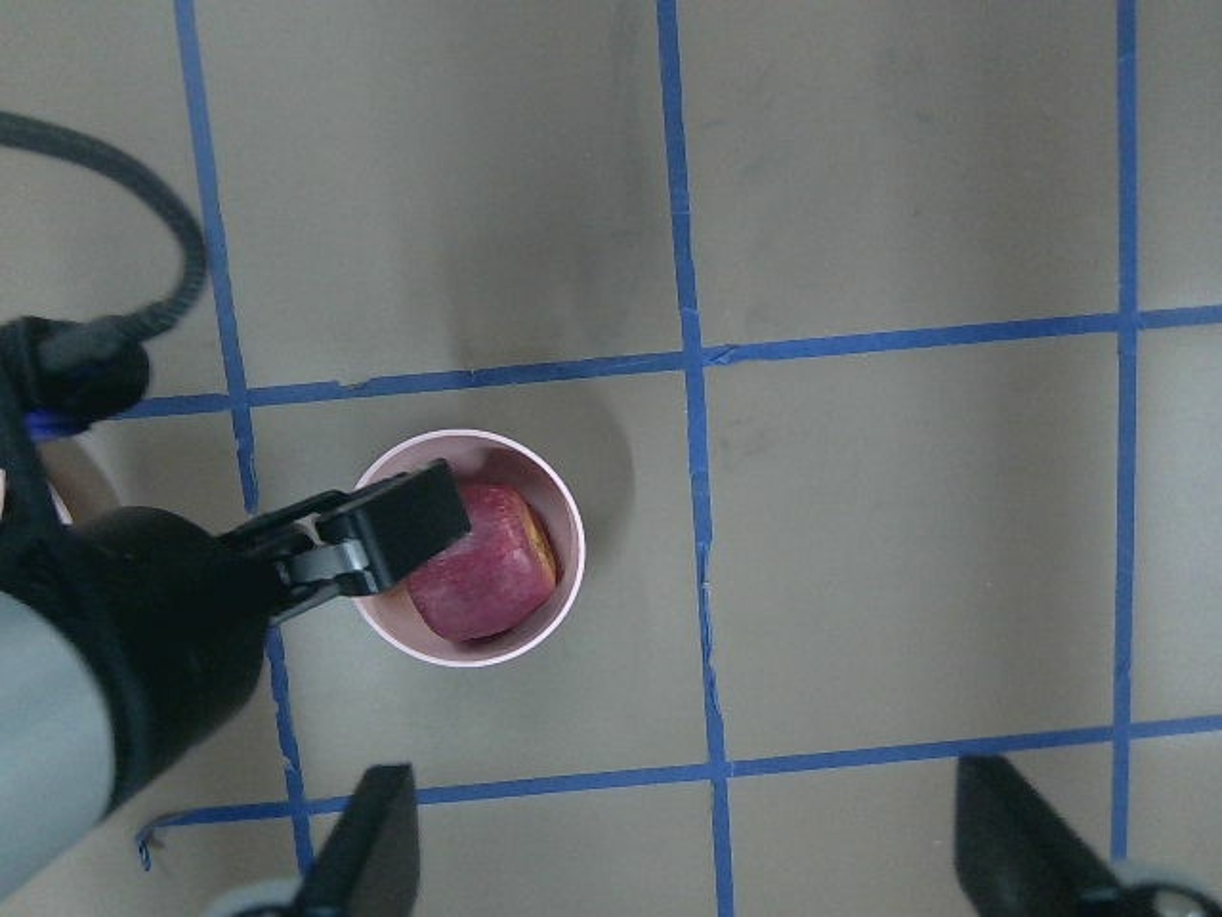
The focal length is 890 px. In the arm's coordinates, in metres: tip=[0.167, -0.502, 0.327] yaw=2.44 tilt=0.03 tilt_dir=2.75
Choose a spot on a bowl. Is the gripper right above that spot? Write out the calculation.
Bowl: at (482, 457)
Going straight down, the gripper lands at: (625, 511)
Error right in the picture ≈ -0.074 m
Error up in the picture ≈ 0.033 m
Picture right, in the arm's axes = (cos(yaw), sin(yaw)) = (cos(2.44), sin(2.44)) = (-0.764, 0.645)
Picture up, in the arm's axes = (-sin(yaw), cos(yaw)) = (-0.645, -0.764)
Move = error right · picture right + error up · picture up = -0.074 · (-0.764, 0.645) + 0.033 · (-0.645, -0.764) = (0.035, -0.073) m
New position = tip + move = (0.167, -0.502) + (0.035, -0.073) = (0.202, -0.575) m
Distance to move = √(0.035² + (-0.073)²) = 0.081 m
Lined up (within 0.02 m)? 0.081 ≥ 0.02, so no
